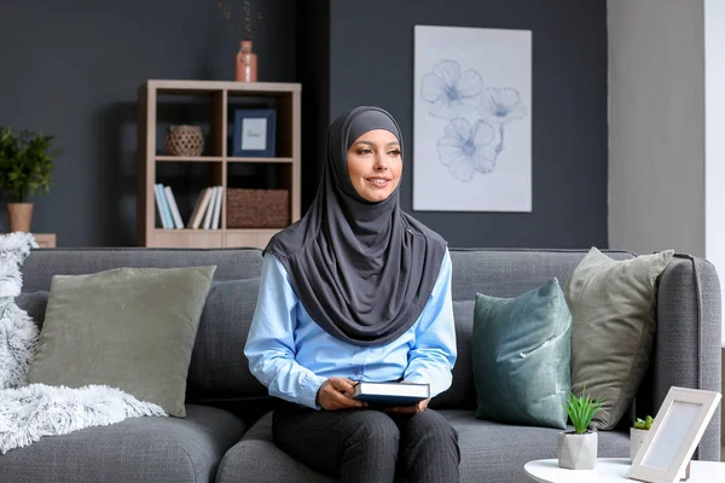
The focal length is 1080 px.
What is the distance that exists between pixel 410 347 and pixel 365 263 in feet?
0.80

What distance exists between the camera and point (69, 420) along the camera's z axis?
2.64 m

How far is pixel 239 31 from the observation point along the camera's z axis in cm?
618

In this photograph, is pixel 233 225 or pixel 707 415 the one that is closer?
pixel 707 415

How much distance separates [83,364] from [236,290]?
0.48 m

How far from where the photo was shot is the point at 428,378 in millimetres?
2592

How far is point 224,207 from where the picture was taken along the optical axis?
561 cm

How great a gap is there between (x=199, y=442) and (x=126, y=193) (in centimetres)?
369

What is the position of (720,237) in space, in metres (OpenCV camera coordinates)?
(1.57, -0.02, 4.74)

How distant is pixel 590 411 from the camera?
7.37 ft

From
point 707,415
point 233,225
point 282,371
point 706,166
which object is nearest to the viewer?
point 707,415

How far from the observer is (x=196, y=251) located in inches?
129

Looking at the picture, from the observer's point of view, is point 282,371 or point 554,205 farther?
point 554,205

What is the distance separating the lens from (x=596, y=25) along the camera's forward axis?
5.90 m

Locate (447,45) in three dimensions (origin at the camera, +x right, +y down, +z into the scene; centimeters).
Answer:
(45, -104, 570)

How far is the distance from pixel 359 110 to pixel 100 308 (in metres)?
0.93

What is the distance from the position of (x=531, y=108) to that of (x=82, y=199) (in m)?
2.54

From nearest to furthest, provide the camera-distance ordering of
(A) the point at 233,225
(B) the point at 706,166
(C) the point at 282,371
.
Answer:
1. (C) the point at 282,371
2. (B) the point at 706,166
3. (A) the point at 233,225

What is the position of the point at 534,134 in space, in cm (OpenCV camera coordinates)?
(93, -58, 582)

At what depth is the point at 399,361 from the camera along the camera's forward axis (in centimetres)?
266

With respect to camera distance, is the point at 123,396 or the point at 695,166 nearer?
the point at 123,396

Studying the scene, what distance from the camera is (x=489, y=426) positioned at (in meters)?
2.78

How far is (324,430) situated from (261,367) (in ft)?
0.81
